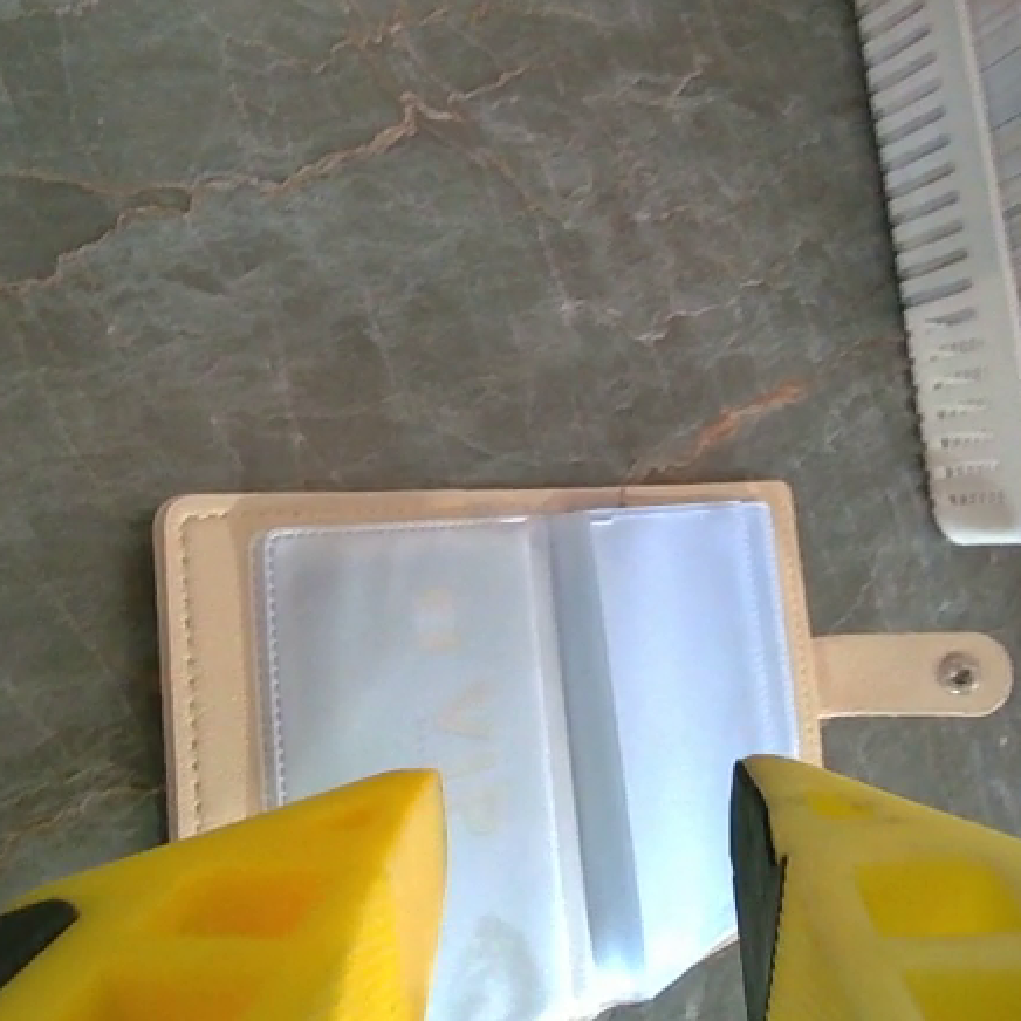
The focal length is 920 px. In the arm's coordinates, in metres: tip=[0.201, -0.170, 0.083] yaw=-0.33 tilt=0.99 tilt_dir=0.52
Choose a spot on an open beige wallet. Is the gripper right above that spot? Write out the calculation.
Open beige wallet: pixel (307, 607)
Going straight down, the gripper lands at: (289, 768)
Offset right in the picture ≈ 0.002 m
Offset up in the picture ≈ 0.025 m
Picture right, in the arm's axes = (cos(yaw), sin(yaw)) = (cos(-0.33), sin(-0.33)) = (0.946, -0.324)
Picture up, in the arm's axes = (-sin(yaw), cos(yaw)) = (0.324, 0.946)
Move = offset right × picture right + offset up × picture up = 0.002 × (0.946, -0.324) + 0.025 × (0.324, 0.946) = (0.010, 0.023) m
New position = tip + move = (0.201, -0.170) + (0.010, 0.023) = (0.211, -0.147) m
Distance to move = √(0.010² + 0.023²) = 0.025 m
Lined up (within 0.02 m)? 0.025 ≥ 0.02, so no
